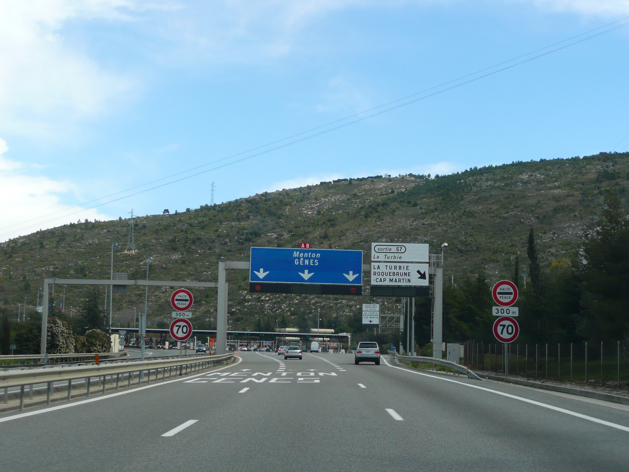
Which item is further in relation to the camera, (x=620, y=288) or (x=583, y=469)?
(x=620, y=288)

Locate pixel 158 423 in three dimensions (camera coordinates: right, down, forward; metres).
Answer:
(-2.61, 3.12, 11.37)

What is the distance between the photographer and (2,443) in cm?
895

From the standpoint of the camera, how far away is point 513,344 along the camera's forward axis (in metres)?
44.6

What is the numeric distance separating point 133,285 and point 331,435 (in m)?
42.9

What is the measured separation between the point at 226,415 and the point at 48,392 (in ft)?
13.4

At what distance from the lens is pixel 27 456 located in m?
8.08

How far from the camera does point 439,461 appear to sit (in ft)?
26.2

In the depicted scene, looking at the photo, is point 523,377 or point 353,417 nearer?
point 353,417

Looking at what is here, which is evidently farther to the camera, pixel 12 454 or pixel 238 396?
pixel 238 396

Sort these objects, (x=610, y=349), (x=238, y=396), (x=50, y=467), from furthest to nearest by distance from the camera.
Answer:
(x=610, y=349)
(x=238, y=396)
(x=50, y=467)

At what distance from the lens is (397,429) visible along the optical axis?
1076cm

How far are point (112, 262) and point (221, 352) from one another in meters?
36.8

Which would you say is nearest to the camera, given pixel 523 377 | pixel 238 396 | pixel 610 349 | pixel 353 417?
pixel 353 417

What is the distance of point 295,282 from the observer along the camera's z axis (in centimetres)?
4679

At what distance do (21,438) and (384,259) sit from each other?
39.2m

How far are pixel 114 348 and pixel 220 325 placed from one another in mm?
25687

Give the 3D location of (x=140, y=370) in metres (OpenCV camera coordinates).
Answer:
(-5.38, 4.16, 21.04)

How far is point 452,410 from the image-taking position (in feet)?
46.1

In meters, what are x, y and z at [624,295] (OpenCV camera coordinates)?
(15.19, 2.90, 33.31)

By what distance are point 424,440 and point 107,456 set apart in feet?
14.2

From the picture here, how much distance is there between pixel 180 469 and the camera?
24.4 ft

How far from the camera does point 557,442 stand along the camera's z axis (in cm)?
964
